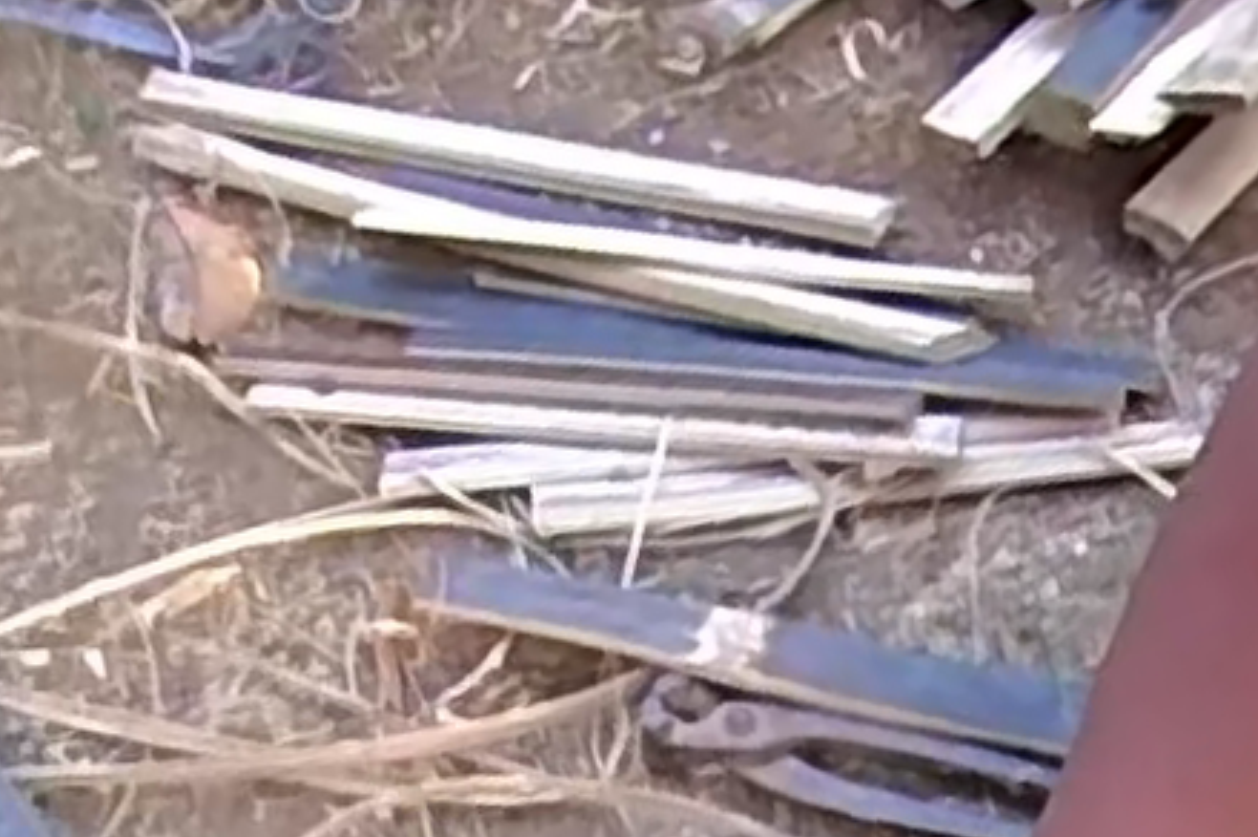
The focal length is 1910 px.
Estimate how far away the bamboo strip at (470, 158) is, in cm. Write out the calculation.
Edge pixels: (138, 96), (892, 224)
Physical span ≈ 30.0 cm
Span in pixels = √((892 - 138)² + (224 - 96)²) = 765 px
Depth = focal length × physical span / span in pixels = 1910 × 30.0 / 765 = 74.9 cm
